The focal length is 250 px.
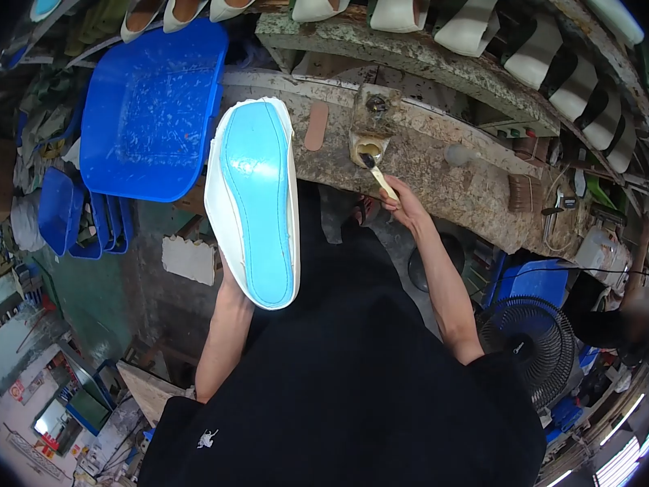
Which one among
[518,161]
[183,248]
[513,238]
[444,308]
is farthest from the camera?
[183,248]

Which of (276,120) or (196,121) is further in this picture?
(196,121)

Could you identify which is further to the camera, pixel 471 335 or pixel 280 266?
pixel 471 335

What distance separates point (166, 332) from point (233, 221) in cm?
200.4

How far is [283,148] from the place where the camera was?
25.2 cm

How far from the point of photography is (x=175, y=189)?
1.845ft

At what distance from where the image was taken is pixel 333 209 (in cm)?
138.4

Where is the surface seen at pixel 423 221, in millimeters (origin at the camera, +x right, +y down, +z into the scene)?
(217, -49, 522)

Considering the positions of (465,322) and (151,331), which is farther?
(151,331)

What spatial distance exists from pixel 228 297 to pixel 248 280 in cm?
6.0

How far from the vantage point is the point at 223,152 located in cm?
25.2

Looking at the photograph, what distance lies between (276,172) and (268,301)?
0.464 feet

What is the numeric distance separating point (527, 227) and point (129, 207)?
2.332 metres

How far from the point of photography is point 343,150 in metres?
0.652

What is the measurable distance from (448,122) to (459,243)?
3.389 feet

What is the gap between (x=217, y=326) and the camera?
32.1cm

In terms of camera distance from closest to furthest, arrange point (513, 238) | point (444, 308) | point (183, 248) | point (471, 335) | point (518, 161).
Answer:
point (471, 335)
point (444, 308)
point (518, 161)
point (513, 238)
point (183, 248)

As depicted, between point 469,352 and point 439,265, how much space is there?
0.657 ft

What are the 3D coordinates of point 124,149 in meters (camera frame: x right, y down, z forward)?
(-0.743, -0.353, 0.657)

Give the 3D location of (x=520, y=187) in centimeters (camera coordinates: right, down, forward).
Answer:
(62.0, -17.8, 59.6)

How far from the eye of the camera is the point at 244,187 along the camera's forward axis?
25.2 cm

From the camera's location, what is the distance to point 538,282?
1.153 m

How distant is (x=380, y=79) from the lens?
1.844 ft
